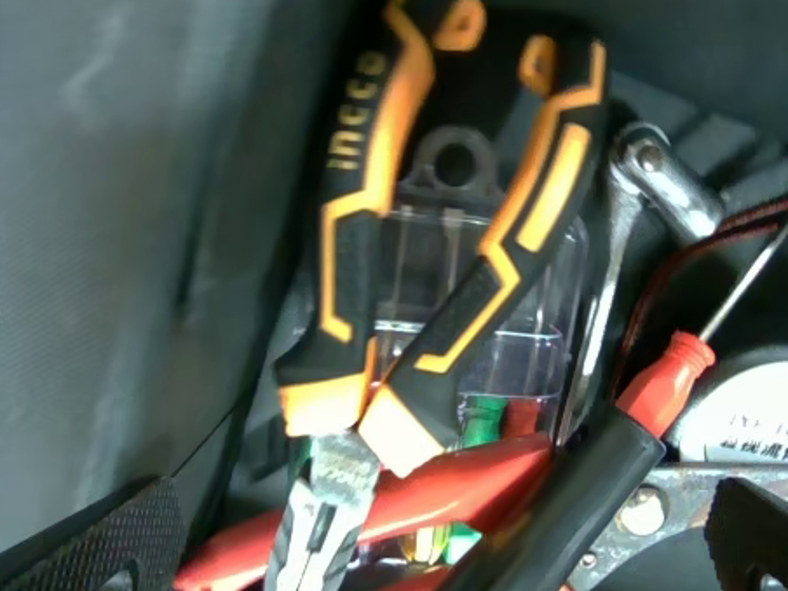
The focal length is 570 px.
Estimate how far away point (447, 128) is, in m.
0.14
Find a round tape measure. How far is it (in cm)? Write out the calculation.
Pixel: (783, 415)
Edges: (765, 460), (768, 345)
Span in pixels = √((768 − 765)² + (460 − 345)²) = 115 px
Real span ≈ 2.8 cm
Distance from the camera = focal length × real span ÷ span in pixels = 570 × 2.8 ÷ 115 = 13.9 cm
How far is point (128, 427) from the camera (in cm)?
8.9
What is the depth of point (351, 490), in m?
0.12
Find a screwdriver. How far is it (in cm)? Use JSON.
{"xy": [668, 372], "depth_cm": 13.1}
